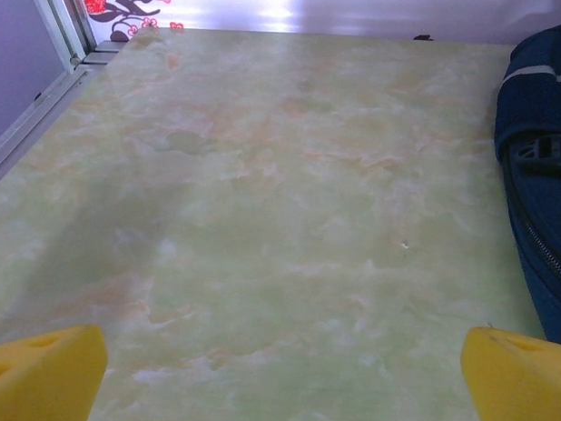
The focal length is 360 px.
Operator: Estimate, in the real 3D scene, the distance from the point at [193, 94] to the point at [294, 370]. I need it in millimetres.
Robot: 251 mm
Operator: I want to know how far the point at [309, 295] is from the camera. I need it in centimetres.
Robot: 18.5 cm
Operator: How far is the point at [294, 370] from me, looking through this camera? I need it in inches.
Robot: 6.3 in
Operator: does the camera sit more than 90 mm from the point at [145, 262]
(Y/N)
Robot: Y
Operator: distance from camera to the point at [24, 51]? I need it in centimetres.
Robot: 35.9 cm
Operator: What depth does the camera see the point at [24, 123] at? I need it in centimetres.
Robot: 32.6 cm
